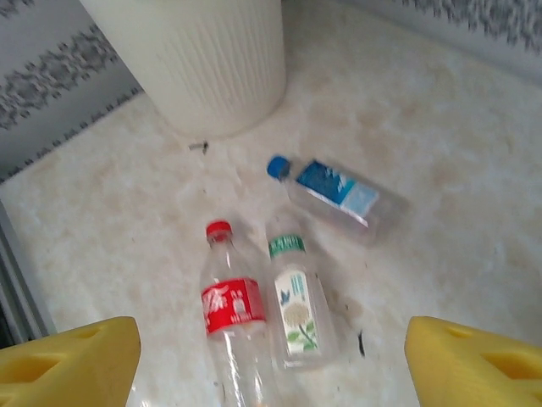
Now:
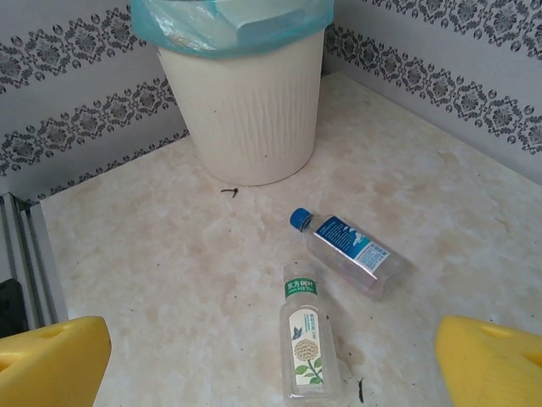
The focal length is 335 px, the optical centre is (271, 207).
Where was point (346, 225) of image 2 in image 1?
[329, 170]
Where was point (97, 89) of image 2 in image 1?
[24, 48]
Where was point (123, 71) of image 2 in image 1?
[50, 22]
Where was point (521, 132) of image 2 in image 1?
[523, 26]
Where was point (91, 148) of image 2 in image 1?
[40, 120]
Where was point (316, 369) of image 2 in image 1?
[308, 334]
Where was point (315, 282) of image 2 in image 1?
[301, 237]
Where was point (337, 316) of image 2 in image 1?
[329, 269]
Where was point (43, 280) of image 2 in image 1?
[16, 273]
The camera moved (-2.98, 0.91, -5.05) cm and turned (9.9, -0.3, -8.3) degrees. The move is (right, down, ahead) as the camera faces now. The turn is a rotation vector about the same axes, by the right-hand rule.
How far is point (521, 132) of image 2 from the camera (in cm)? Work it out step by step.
Same point in image 1: (523, 26)
Lens distortion: small
With the camera's turn undone = (523, 26) rotated by (-9.9, 0.3, 8.3) degrees = (528, 129)
Shift in x = 528 - 521 = 7 px, too small to triangulate
Depth by eye ≈ 52.9 cm
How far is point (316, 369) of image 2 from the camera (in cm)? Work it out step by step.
Same point in image 1: (308, 334)
Lens distortion: small
With the camera's turn undone = (308, 334) rotated by (-9.9, 0.3, 8.3) degrees = (288, 410)
Shift in y = 410 - 369 = 41 px
Pixels from centre = 410 - 207 = 203 px
Depth = (focal length · move down - pixels from centre · move ahead) / shift = (335 · 0.91 - 203 · (-5.05)) / 41 = (304.85 - (-1025.15)) / 41 = 1330 / 41 = 32.4 cm
